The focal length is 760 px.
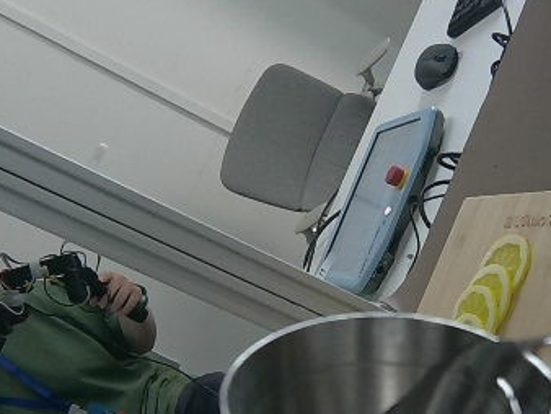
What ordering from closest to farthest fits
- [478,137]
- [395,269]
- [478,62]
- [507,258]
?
[507,258], [478,137], [395,269], [478,62]

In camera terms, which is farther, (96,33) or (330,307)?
(96,33)

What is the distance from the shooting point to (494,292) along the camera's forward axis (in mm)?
529

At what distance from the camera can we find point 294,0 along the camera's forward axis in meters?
2.761

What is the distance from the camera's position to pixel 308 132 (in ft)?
7.314

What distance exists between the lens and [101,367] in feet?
5.437

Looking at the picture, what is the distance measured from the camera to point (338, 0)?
2.801 m

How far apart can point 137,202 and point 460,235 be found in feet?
0.900

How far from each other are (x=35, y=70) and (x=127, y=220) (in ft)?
6.654

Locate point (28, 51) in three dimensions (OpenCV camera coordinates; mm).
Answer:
(-791, -499, 2507)

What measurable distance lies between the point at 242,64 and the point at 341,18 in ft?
1.382

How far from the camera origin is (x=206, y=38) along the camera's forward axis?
105.06 inches

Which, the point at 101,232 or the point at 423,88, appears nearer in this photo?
the point at 101,232

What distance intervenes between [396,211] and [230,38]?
1.785 metres

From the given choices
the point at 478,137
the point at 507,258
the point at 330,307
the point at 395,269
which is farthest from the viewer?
the point at 395,269

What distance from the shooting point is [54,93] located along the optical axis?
2.521 metres

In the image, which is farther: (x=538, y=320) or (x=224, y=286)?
(x=224, y=286)

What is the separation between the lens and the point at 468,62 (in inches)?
44.63

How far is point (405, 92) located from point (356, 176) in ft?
0.653

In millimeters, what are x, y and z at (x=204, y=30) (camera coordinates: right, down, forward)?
(-244, -612, 2669)

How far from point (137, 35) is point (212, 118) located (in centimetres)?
36.9

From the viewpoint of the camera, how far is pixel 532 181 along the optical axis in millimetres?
604

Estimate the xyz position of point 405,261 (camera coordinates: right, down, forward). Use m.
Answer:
(0.173, 0.073, 1.000)
